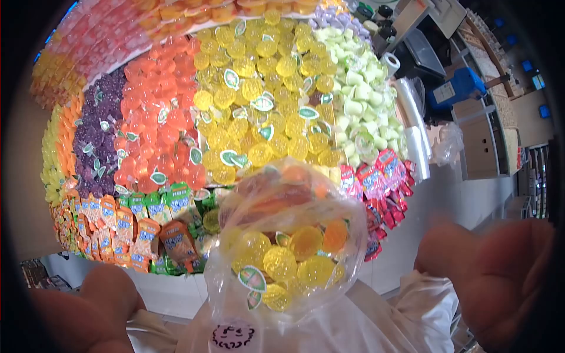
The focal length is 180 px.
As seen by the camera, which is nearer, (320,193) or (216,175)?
(320,193)

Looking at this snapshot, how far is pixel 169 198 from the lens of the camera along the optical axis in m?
0.355

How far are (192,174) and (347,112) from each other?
37.2 centimetres

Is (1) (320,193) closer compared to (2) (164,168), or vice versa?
(1) (320,193)

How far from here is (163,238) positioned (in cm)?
34.2

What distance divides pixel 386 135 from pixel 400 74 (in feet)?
1.745

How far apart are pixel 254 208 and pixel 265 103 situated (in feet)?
0.728

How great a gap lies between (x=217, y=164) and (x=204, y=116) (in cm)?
11.4

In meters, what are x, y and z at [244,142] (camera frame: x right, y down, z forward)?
(-0.088, -0.085, 0.391)

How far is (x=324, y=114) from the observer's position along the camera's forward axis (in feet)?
1.274

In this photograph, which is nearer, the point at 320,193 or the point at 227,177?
the point at 320,193

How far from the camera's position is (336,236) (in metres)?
0.243

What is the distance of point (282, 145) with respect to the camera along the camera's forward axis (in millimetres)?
366

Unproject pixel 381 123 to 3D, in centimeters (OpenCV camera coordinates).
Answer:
(25.9, -15.3, 41.6)

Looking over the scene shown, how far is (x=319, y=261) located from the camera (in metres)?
0.223

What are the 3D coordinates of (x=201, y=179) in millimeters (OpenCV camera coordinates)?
(-173, -3, 353)

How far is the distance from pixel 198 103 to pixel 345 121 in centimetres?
33.7

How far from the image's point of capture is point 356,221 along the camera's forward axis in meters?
0.243

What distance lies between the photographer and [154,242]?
0.335 meters

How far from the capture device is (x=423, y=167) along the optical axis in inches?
21.39

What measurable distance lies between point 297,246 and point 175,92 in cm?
44.1
